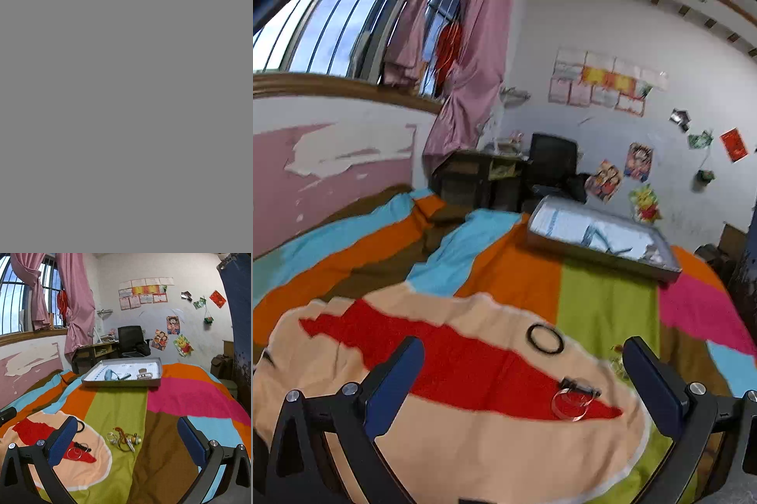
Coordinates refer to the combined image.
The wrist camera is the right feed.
| the black clip at (572, 399) depth estimate | 0.242 m |
| the point at (662, 277)–the black clip at (572, 399) distance | 0.330 m |
| the point at (613, 354) ↔ the point at (484, 286) distance | 0.242 m |
